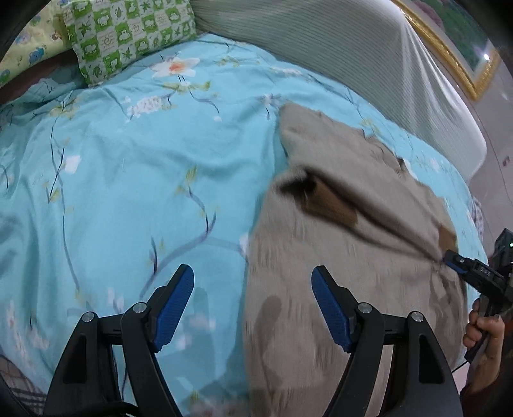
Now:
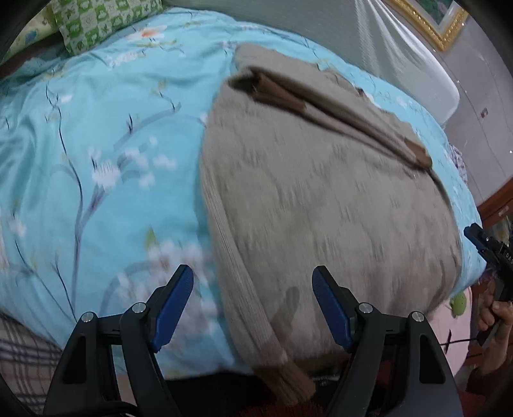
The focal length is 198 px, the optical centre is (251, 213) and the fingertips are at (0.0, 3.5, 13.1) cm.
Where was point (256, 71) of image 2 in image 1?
[311, 172]
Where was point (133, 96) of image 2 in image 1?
[154, 196]
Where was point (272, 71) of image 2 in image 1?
[328, 173]
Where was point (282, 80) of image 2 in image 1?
[338, 185]
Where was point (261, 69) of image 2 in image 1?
[317, 171]
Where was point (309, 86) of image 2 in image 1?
[363, 190]
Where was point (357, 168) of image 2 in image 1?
[392, 293]
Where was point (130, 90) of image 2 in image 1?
[150, 180]
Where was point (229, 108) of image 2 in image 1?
[275, 233]
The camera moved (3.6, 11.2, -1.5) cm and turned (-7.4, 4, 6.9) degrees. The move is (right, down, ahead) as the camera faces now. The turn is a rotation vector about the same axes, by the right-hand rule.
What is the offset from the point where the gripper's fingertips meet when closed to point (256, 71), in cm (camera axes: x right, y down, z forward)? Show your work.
In image 1: (311, 172)
Lens distortion: too large to triangulate
Depth by eye ≈ 21.7 cm
Right of the camera ≈ 0.7 cm
Down from the camera ≈ -19.2 cm
Offset = (right, down, depth) - fingertips = (0.7, -19.2, 21.7) - (0.0, 3.5, 13.1) = (0.7, -22.7, 8.6) cm
Between the fingers? no
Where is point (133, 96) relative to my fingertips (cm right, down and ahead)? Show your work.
In image 1: (154, 196)
Lens distortion: too large to triangulate
Depth by eye ≈ 17.2 cm
Right of the camera ≈ -14.0 cm
Down from the camera ≈ -13.8 cm
Offset = (right, down, depth) - fingertips = (-14.0, -13.8, 17.2) - (0.0, 3.5, 13.1) = (-14.0, -17.3, 4.1) cm
Between the fingers? no
